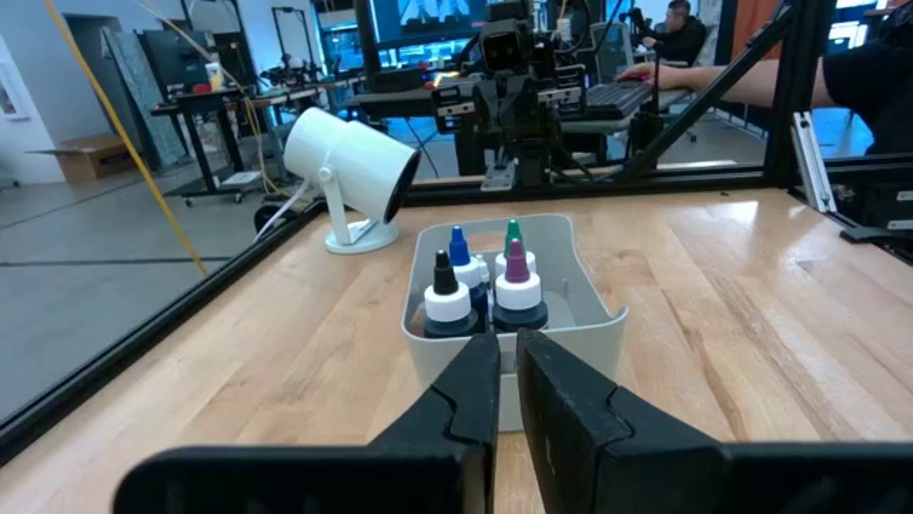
tcp to the purple-tipped bottle near 521,309 along the approach axis, how far
Measure in millimetres.
The purple-tipped bottle near 521,309 is 160 millimeters ahead.
Operator question: is the black-tipped bottle near 451,319 to the gripper's left in this view?
Yes.
Sideways distance, fingertips to the purple-tipped bottle near 521,309? Measure in millimetres.
Close to 27 millimeters to the right.
